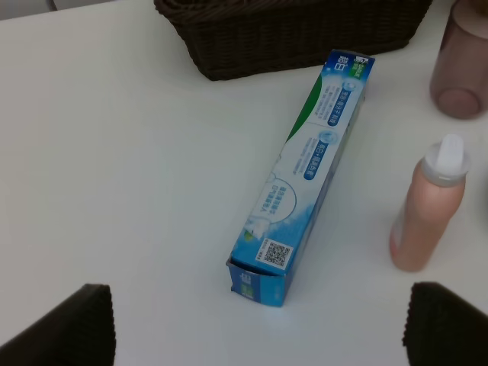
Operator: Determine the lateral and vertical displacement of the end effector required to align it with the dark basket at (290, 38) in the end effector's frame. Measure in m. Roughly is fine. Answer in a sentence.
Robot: Lining up the fingers on the dark basket means moving them 0.04 m right and 0.03 m up.
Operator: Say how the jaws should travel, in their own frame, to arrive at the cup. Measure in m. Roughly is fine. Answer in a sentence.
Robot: Expressed in the hand's own frame, the displacement to the cup is 0.18 m right, 0.01 m up and 0.32 m forward.
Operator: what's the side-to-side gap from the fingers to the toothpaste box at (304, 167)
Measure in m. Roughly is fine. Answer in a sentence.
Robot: Measured left/right from the fingertips, the toothpaste box sits 0.04 m right.
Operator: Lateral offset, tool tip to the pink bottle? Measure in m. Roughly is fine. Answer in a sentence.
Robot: With respect to the gripper tips, the lateral displacement of the pink bottle is 0.11 m right.
